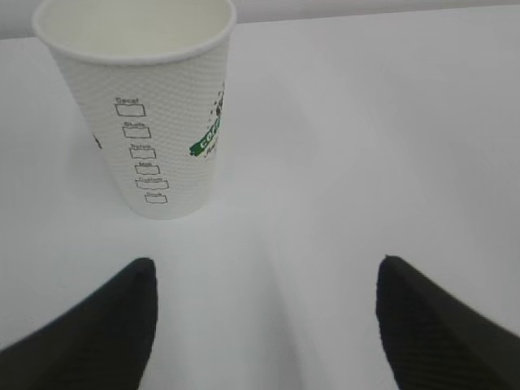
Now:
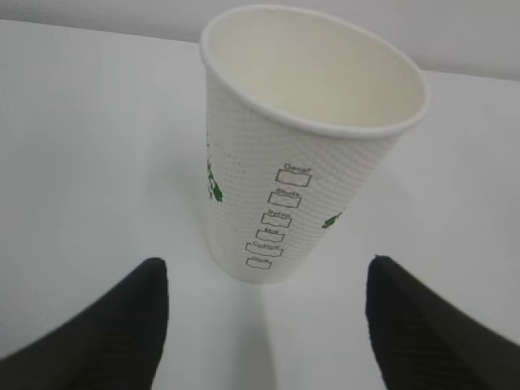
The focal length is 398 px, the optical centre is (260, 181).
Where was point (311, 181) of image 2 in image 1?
[146, 110]
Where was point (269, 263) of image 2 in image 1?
[164, 196]
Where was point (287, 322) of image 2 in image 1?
[192, 243]
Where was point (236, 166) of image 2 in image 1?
[89, 111]
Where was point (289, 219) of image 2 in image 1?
[152, 150]
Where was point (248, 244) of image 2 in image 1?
[136, 181]
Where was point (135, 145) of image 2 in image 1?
[57, 127]
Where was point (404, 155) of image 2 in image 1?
[312, 93]
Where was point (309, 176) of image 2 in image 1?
[141, 106]
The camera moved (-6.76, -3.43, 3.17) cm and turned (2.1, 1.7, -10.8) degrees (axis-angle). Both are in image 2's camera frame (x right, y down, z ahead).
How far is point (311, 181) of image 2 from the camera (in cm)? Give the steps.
In image 1: (146, 110)
Lens distortion: small
With the camera's turn undone = (146, 110) rotated by (-2.1, -1.7, 10.8) degrees = (148, 103)
Shift in x = 148 − 311 = -163 px
Pixels from centre = 148 − 260 = -112 px
Depth = (focal length × move right − pixels from centre × move ahead) ÷ shift = (398 × (-6.76) − (-112) × 3.17) ÷ (-163) = (-2690.48 − (-355.04)) ÷ (-163) = -2335.44 ÷ (-163) = 14.3 cm
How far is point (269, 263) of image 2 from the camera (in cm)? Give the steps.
In image 1: (164, 196)
Lens distortion: small
With the camera's turn undone = (164, 196) rotated by (-2.1, -1.7, 10.8) degrees = (149, 191)
Shift in x = 149 − 269 = -120 px
Pixels from centre = 149 − 260 = -111 px
Depth = (focal length × move right − pixels from centre × move ahead) ÷ shift = (398 × (-6.76) − (-111) × 3.17) ÷ (-120) = (-2690.48 − (-351.87)) ÷ (-120) = -2338.61 ÷ (-120) = 19.5 cm
